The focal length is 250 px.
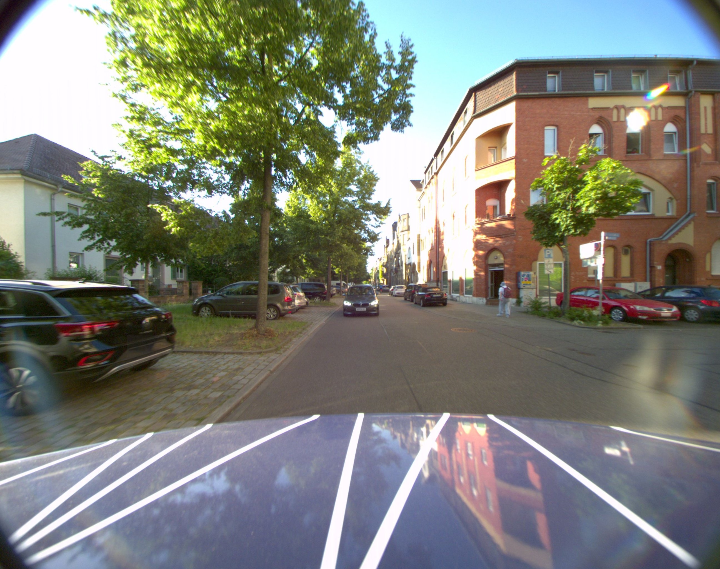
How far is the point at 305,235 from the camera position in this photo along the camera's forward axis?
1808 cm

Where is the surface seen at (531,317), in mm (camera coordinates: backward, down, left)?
(-12171, 1442, -8170)

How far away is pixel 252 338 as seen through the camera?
6440 mm

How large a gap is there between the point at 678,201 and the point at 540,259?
29.8ft

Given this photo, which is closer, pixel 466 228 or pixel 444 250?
pixel 466 228

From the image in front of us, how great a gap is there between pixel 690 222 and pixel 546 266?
36.7 ft

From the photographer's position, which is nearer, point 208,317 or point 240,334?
point 240,334

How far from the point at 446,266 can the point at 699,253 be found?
15.2 meters

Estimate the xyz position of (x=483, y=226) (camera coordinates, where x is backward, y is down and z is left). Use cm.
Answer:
(-1710, -411, -824)

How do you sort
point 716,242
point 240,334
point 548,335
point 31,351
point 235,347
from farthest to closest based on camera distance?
point 716,242
point 548,335
point 240,334
point 235,347
point 31,351

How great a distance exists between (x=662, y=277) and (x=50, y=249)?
34526mm

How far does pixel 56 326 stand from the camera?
302 cm

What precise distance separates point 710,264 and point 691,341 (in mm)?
13735

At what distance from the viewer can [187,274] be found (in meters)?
23.2

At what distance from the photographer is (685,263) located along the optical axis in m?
15.8

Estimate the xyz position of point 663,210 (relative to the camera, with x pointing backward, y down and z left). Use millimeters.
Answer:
(-15672, -4736, -18712)

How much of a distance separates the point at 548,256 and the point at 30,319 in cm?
1688

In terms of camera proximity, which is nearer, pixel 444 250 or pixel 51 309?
pixel 51 309

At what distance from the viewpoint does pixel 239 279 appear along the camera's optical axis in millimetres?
24095

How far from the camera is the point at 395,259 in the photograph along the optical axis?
64001 mm

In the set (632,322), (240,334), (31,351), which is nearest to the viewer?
(31,351)

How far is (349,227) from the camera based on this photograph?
17075 mm

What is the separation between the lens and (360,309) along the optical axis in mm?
12295
